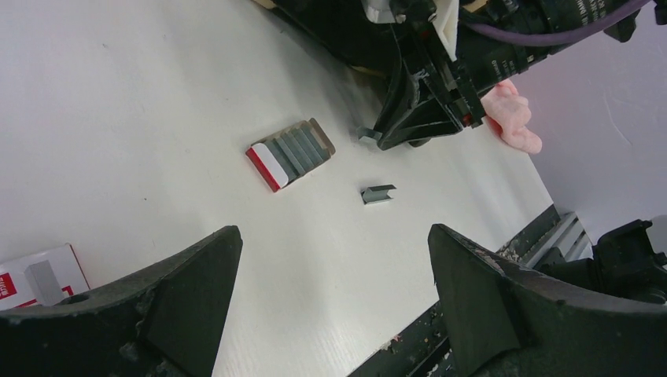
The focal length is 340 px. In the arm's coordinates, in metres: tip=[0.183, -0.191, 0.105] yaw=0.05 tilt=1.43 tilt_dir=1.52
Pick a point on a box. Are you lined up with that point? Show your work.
Box: pixel (42, 278)
Going straight down, the gripper lands at: (243, 280)
Gap right in the picture: about -0.099 m
Gap up in the picture: about -0.017 m
Picture right, in the arm's axes = (cos(yaw), sin(yaw)) = (cos(0.05), sin(0.05)) = (0.999, 0.050)
Picture up, in the arm's axes = (-sin(yaw), cos(yaw)) = (-0.050, 0.999)
Move = gap right * picture right + gap up * picture up = -0.099 * (0.999, 0.050) + (-0.017) * (-0.050, 0.999) = (-0.098, -0.022) m
New position = tip + move = (0.183, -0.191) + (-0.098, -0.022) = (0.085, -0.213) m
Length of the move = sqrt((-0.098)^2 + (-0.022)^2) = 0.100 m
Lined up (within 0.02 m)? 0.100 >= 0.02, so no
